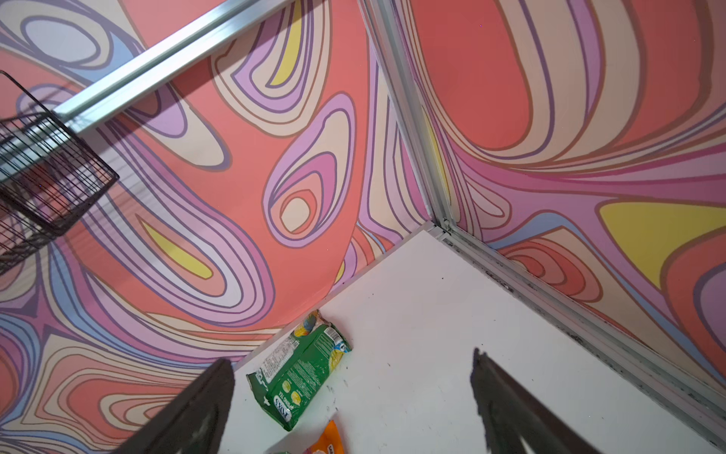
[request] Quick one: gripper-relative move to the green snack pouch, all three components? Tell me briefly.
[reply] That's 9.6cm to the left, 29.7cm down and 21.0cm forward.
